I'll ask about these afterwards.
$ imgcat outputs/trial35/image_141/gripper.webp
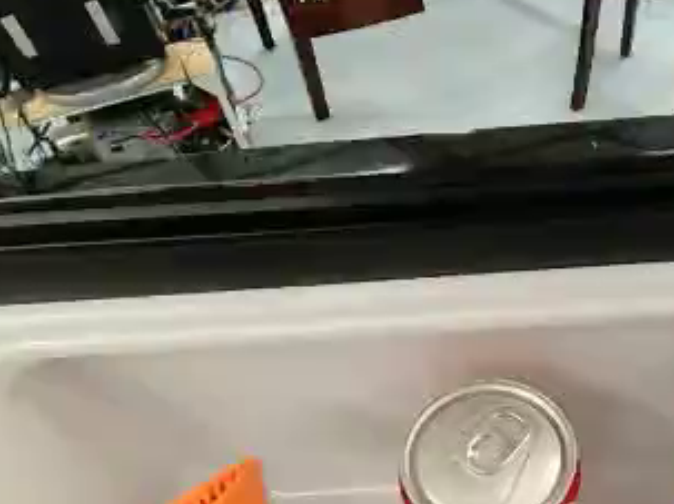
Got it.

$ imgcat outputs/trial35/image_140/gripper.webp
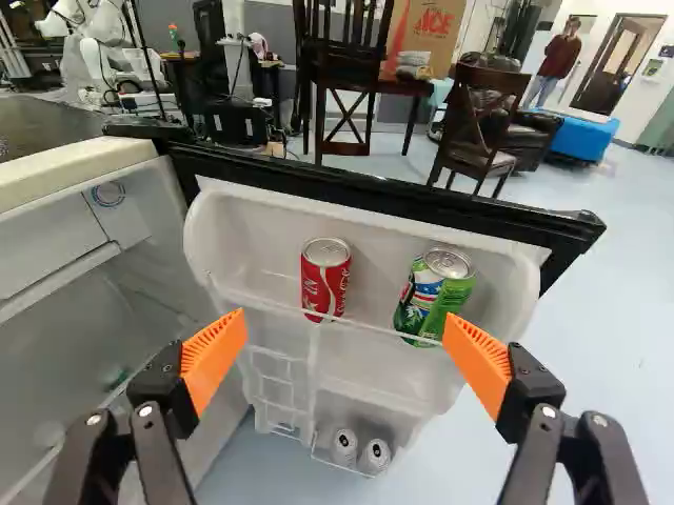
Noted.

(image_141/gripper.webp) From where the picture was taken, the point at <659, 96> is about 5 ft away.
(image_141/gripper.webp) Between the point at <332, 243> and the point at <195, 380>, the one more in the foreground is the point at <332, 243>.
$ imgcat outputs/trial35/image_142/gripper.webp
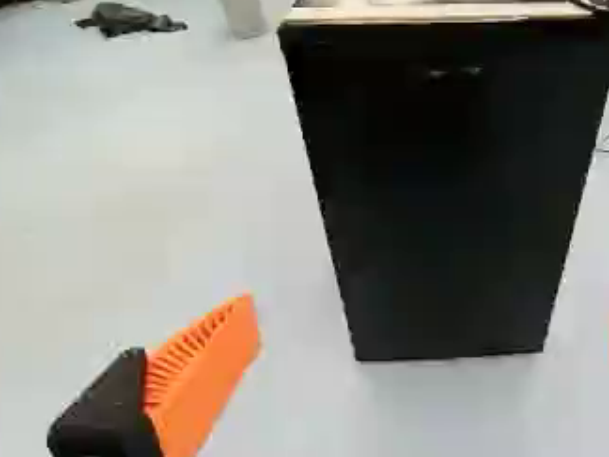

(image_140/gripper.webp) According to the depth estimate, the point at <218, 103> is 4 ft from the camera.
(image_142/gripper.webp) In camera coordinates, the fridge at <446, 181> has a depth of 2 ft.
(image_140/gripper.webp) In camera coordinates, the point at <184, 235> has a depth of 1 ft.
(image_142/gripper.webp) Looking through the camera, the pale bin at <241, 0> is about 9 ft away.
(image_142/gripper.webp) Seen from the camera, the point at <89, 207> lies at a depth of 6 ft.
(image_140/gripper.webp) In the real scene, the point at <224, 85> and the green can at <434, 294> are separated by 9 ft, point to point.
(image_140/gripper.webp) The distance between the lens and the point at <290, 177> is 1 ft.
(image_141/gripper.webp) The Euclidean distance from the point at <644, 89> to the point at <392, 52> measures 3 ft.
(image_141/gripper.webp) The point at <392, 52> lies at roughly 8 ft from the camera.
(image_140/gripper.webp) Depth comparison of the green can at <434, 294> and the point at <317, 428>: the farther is the point at <317, 428>.
